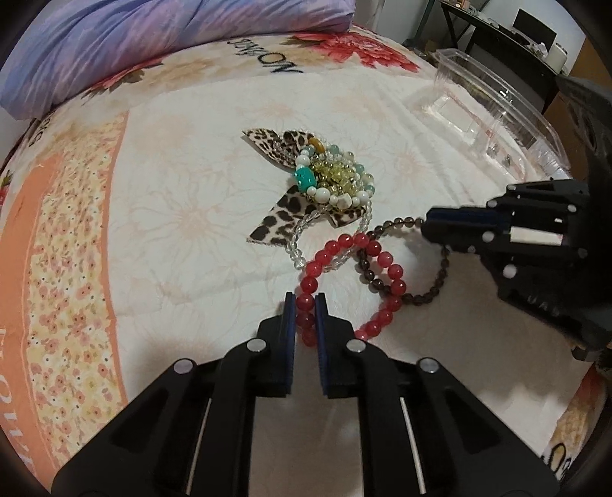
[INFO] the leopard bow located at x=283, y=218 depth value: 6 in
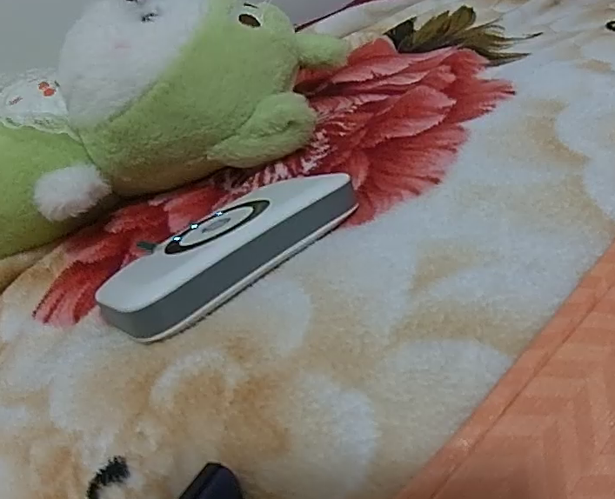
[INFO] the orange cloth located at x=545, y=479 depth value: 4 in
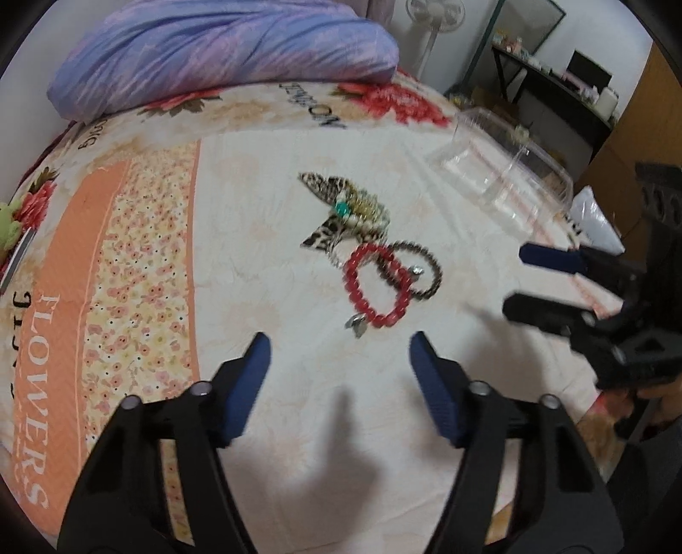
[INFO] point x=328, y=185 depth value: 11 in
